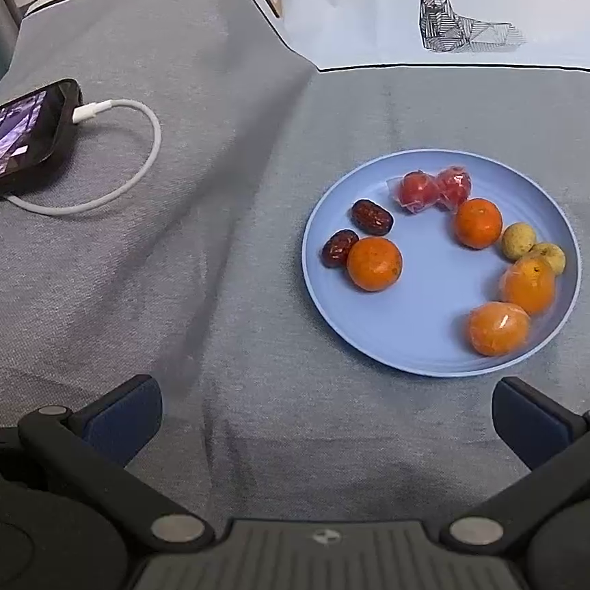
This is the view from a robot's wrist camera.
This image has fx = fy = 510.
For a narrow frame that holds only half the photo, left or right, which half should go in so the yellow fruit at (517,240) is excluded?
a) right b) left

b

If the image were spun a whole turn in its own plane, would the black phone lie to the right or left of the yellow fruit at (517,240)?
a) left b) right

a

